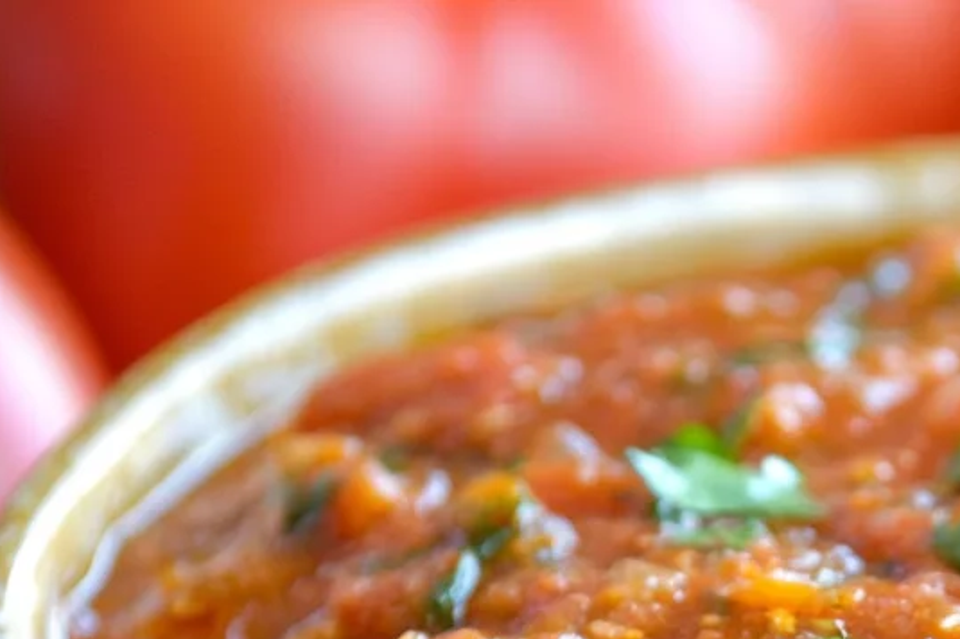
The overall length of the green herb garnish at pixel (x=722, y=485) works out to 14 mm.
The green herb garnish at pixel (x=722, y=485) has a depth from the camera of 259 mm.
